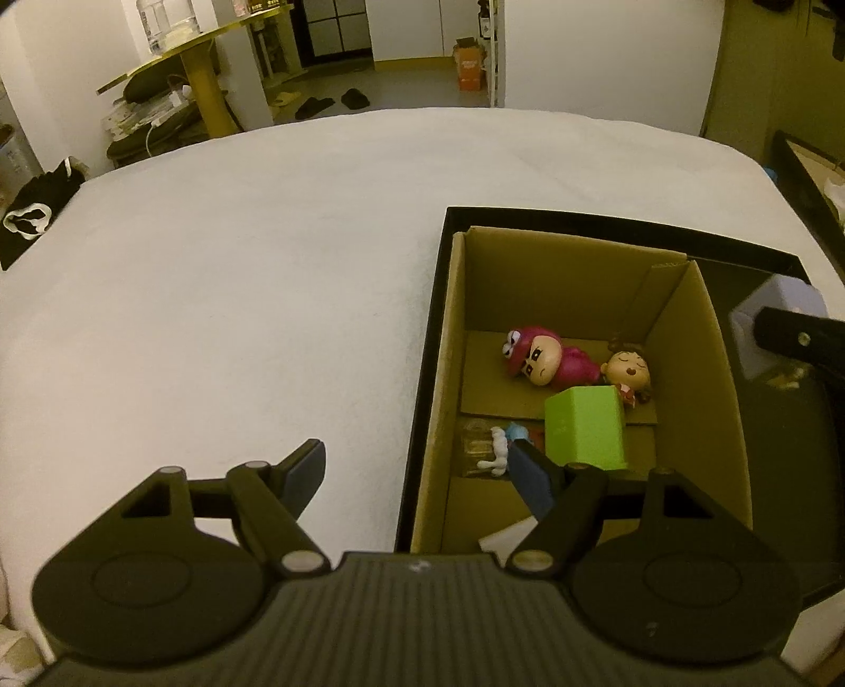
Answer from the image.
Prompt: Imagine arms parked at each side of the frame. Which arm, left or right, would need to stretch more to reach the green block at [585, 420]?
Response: Left.

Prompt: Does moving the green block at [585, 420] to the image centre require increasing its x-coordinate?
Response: No.

